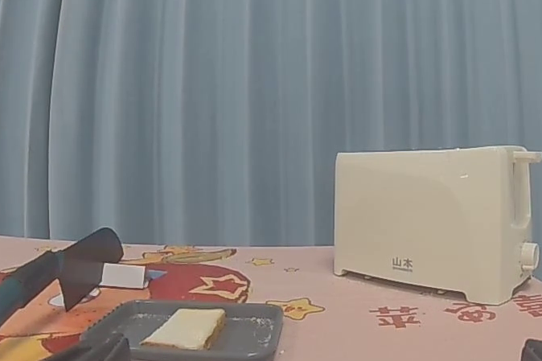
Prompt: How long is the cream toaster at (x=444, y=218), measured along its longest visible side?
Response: 23.3 centimetres.

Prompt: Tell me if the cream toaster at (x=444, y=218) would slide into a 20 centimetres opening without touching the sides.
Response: Yes.

